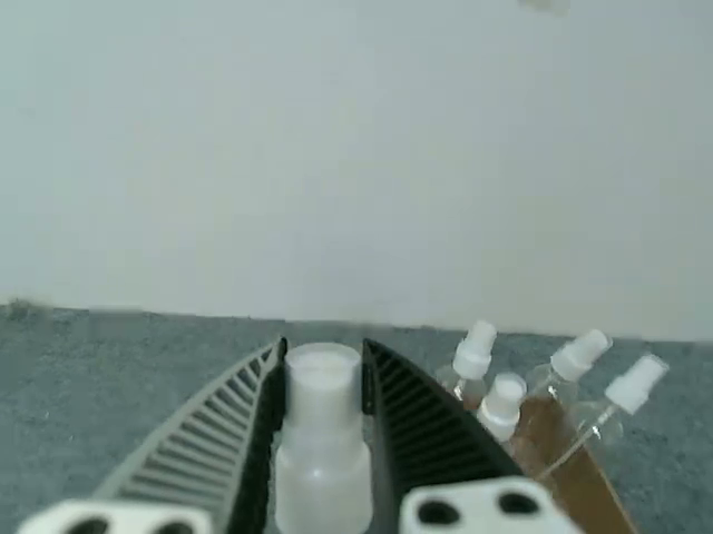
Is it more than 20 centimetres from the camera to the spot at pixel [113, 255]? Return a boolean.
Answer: True
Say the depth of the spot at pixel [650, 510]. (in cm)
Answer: 37.1
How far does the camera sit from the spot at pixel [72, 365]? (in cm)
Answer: 39.4
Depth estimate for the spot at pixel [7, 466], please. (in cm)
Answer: 32.3
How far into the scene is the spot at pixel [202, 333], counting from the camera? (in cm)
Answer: 44.1
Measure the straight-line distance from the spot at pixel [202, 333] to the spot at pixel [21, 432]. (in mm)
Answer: 146
